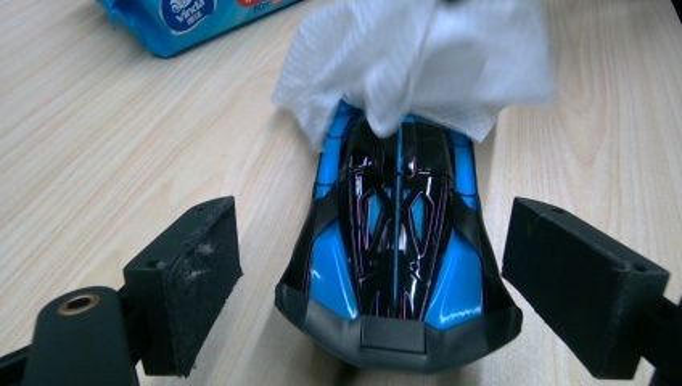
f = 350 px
Distance of point [272, 184] from the lens? Looks like 16.6 cm.
What distance separates the wipe at [419, 65] from point [84, 254]? approx 15.7 cm
Depth to the wipe at [419, 65], please. 12.2 cm, roughly.
